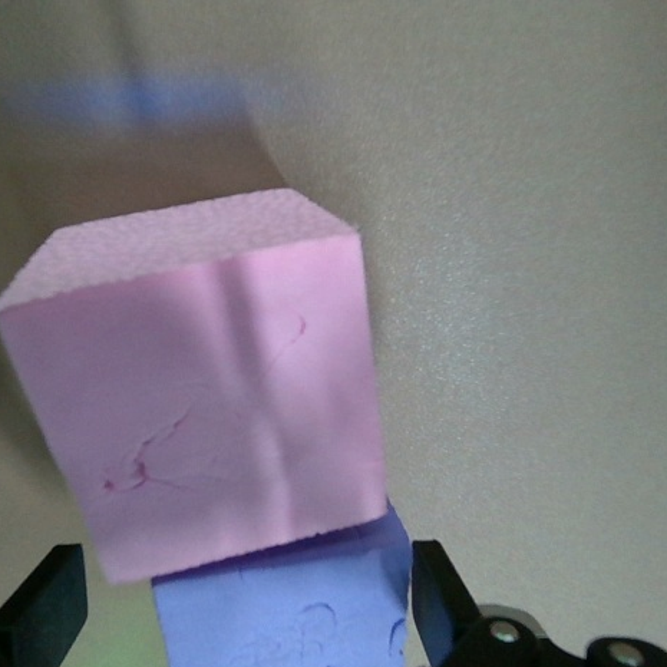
- How much should the hand move up or down, in its own frame, to line up with the pink block @ column 200, row 402? Round it. Answer in a sentence.
- In the eye-in-hand camera, the up/down gap between the gripper's aim and the pink block @ column 200, row 402 is 6 centimetres up.
- How far to the left or right of where the gripper is pointing is the purple block @ column 290, row 626? Round it. Answer in a sentence.
- The lateral offset of the purple block @ column 290, row 626 from the gripper fingertips is 1 centimetre right.
